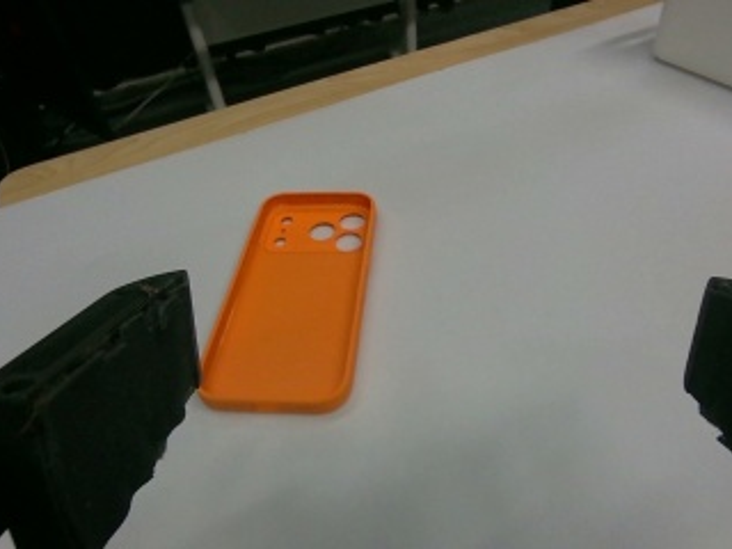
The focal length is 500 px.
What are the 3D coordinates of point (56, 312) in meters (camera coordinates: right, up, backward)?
(-0.178, -0.022, -0.296)

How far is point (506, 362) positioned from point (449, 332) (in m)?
0.033

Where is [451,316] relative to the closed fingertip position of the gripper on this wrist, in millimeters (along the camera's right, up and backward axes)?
(30, -15, -151)

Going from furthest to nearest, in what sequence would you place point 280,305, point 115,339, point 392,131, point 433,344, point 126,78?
1. point 126,78
2. point 392,131
3. point 280,305
4. point 433,344
5. point 115,339

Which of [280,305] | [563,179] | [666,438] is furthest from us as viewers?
[563,179]

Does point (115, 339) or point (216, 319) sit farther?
point (216, 319)

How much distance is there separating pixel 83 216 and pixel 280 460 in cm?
24.8

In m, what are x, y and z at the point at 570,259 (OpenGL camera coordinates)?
(0.120, 0.009, -0.284)

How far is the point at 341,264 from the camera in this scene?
0.297 meters

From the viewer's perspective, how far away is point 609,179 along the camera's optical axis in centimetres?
33.5

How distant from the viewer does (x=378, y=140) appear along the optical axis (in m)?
0.397

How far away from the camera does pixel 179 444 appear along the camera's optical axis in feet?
0.747

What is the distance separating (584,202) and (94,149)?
1.380ft

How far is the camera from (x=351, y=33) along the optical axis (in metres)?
2.217

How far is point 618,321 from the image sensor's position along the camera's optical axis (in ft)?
0.822

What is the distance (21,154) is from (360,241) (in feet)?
4.663

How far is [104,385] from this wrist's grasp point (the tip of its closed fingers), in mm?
69

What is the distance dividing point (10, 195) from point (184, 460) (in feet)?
1.088

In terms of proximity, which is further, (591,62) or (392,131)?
(591,62)

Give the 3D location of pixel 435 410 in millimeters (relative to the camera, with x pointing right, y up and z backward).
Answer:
(32, -63, -227)

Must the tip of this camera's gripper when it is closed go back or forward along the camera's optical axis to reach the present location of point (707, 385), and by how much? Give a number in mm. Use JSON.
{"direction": "back", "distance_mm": 42}

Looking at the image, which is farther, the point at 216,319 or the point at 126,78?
the point at 126,78

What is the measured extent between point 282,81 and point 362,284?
1.855 m

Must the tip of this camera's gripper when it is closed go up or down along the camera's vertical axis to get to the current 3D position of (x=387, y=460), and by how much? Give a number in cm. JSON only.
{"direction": "down", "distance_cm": 7.2}

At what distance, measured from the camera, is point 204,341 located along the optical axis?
0.882ft

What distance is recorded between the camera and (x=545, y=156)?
1.183 ft

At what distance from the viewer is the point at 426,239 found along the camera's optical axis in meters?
0.309
